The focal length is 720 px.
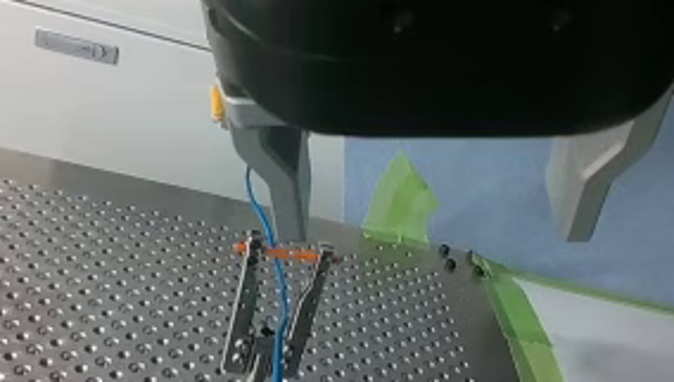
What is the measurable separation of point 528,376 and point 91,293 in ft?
1.082

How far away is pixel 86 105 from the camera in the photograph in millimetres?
1119

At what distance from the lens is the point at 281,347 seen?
0.306 metres

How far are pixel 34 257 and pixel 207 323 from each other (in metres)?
0.136

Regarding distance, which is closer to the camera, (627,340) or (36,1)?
(627,340)

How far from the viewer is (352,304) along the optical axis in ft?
1.914

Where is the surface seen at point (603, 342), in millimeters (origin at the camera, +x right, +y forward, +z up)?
(242, 643, -138)

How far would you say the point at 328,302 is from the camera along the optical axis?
57.7 centimetres

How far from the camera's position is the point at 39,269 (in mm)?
520

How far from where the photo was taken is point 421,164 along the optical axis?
95.0cm

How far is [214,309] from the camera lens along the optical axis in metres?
0.531

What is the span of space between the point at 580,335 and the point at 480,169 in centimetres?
35.6

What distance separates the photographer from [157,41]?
1095mm

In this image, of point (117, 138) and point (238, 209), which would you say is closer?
point (238, 209)

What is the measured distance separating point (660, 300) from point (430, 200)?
30.2cm

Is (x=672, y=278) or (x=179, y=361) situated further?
(x=672, y=278)

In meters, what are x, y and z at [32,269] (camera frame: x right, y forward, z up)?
(-0.213, 0.518, -0.055)

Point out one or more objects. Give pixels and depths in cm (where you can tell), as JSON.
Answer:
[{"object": "orange band", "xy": [281, 250]}, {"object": "clip post", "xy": [243, 309], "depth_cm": 28.9}]
